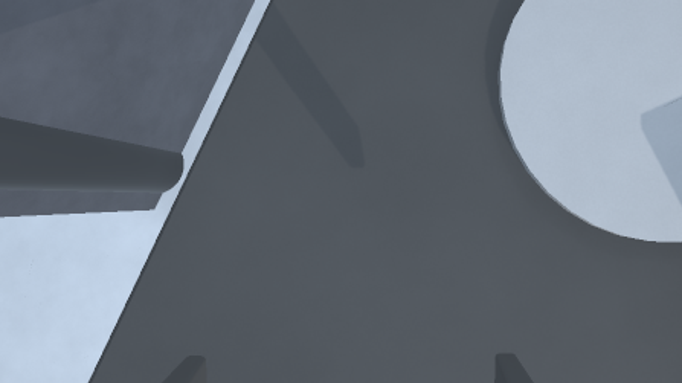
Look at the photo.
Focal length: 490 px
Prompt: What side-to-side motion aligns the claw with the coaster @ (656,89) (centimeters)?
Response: 10 to the right

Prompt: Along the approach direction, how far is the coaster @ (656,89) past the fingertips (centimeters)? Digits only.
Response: 5

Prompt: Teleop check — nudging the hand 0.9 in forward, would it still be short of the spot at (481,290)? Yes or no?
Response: yes

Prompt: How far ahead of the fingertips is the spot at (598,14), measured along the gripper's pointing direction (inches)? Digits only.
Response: 2

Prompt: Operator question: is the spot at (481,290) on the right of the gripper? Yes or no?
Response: yes

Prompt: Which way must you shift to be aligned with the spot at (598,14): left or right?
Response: right

